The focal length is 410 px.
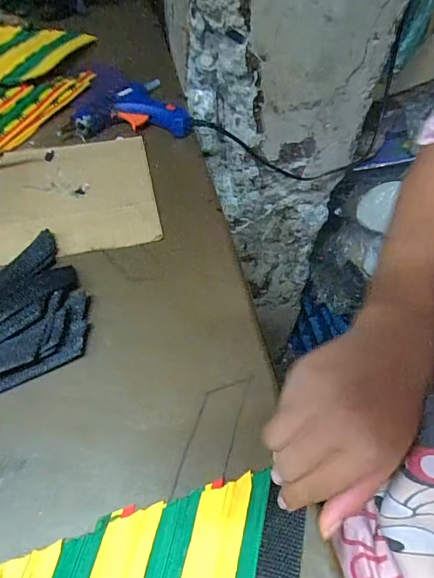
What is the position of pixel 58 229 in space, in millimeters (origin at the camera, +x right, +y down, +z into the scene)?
(-151, -57, 391)

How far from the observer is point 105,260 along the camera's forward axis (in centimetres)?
37.4

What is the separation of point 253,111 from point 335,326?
48.6 centimetres

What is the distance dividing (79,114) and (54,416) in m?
0.35

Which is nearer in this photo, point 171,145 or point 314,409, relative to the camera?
point 314,409

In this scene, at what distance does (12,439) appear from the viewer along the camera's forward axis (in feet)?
0.93

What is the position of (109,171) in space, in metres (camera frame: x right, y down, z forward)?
(-0.115, -0.126, 0.442)

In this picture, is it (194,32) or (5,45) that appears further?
(5,45)

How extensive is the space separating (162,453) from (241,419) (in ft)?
0.20

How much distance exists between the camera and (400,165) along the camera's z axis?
0.73 metres

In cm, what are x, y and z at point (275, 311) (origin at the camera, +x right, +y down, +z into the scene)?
(11.8, 4.6, 83.6)

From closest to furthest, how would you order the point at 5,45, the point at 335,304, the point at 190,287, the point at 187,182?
the point at 190,287
the point at 187,182
the point at 5,45
the point at 335,304

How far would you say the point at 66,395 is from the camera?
298 millimetres

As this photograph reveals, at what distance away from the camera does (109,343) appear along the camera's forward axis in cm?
32.4

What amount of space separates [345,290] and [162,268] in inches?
19.96

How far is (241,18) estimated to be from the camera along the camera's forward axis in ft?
1.26

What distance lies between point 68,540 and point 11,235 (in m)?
0.26

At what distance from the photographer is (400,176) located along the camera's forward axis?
2.424 feet

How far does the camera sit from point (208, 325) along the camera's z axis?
334 millimetres

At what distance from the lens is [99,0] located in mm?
764

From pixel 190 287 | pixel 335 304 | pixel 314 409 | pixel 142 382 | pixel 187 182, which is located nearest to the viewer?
pixel 314 409

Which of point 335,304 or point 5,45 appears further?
point 335,304

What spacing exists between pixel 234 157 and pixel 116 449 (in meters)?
0.39
